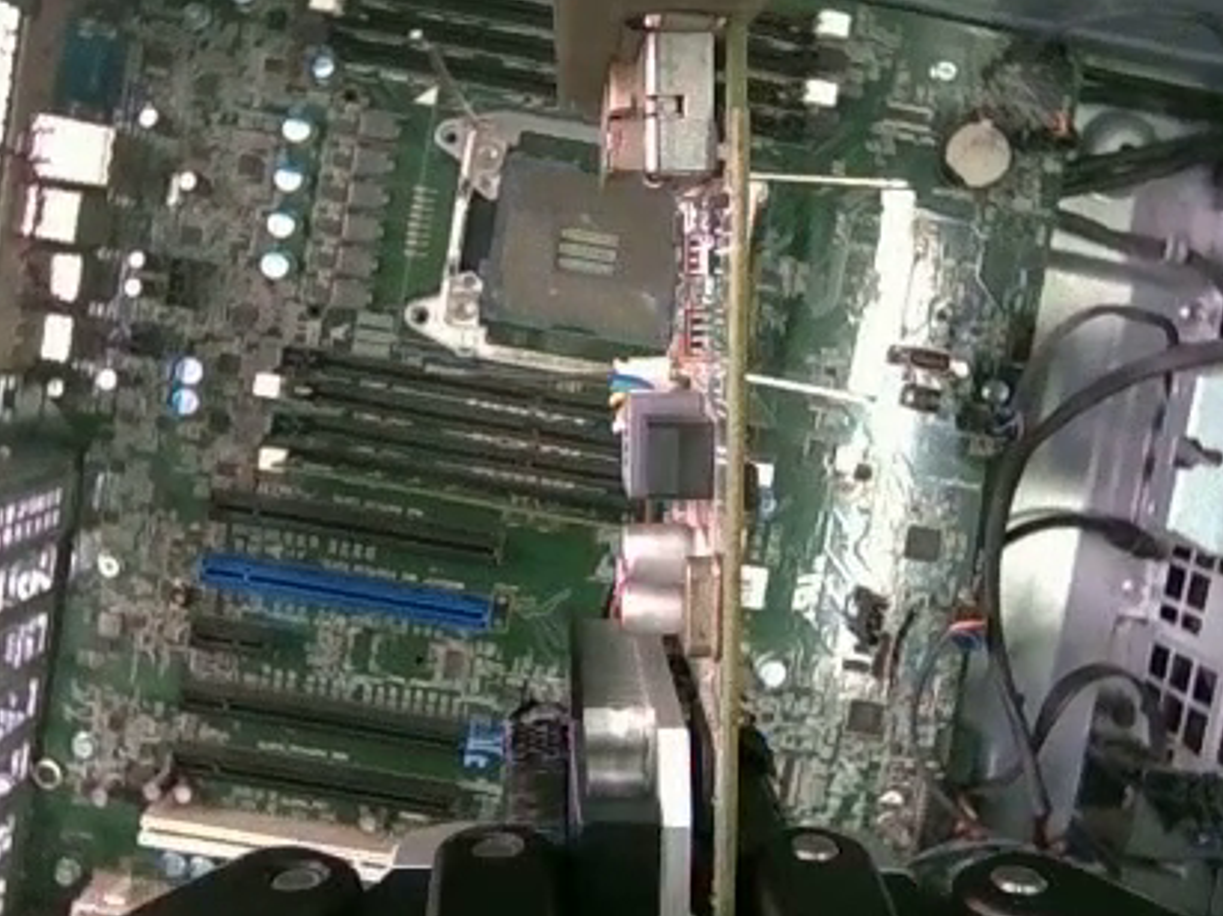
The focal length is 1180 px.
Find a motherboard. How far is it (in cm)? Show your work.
Pixel: (376, 319)
Opposite edges: (57, 381), (1012, 391)
Apparent span = sqrt((1012 - 57)**2 + (391 - 381)**2) = 955 px
Actual span ~ 29.5 cm
Depth = focal length * actual span / apparent span = 1180 * 29.5 / 955 = 36.5 cm
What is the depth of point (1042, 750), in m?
0.370
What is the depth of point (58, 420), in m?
0.354
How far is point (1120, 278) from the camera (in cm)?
37.7
